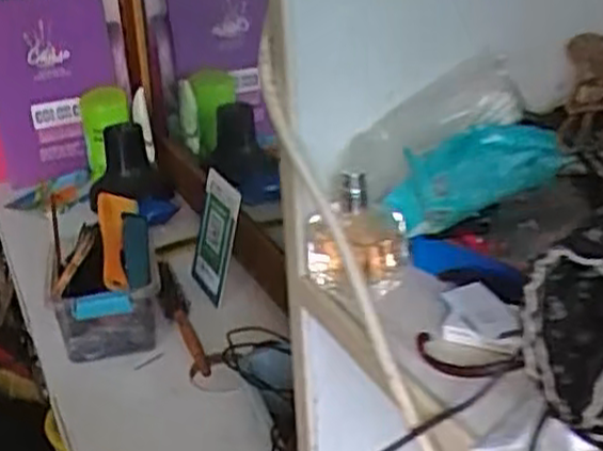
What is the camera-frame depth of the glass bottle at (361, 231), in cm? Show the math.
Edge pixels: (348, 171), (348, 294)
True span parallel to the image plane ≈ 6.3 cm
Apparent span = 294 − 171 = 123 px
Focal length ≈ 830 px
Distance = focal length × true span / apparent span = 830 × 6.3 / 123 = 42.5 cm
